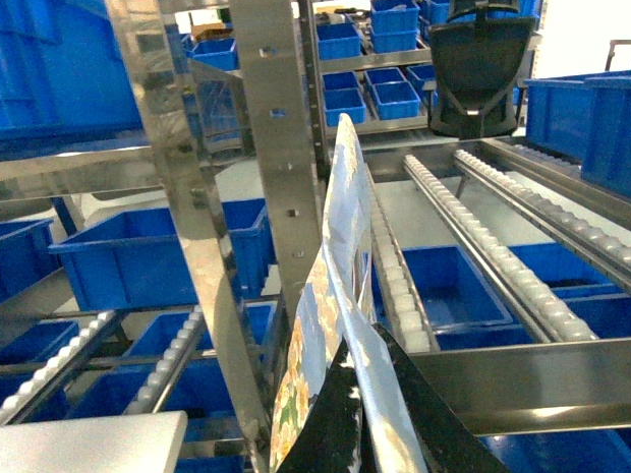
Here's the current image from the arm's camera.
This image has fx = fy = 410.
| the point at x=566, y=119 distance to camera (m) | 0.92 |
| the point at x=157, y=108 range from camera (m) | 0.34 |
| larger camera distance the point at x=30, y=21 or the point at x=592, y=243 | point at x=592, y=243 |
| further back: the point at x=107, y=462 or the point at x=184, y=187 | point at x=107, y=462 |
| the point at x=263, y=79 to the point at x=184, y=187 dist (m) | 0.12 |
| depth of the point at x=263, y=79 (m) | 0.34 |
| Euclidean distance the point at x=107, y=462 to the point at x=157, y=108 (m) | 0.41 |
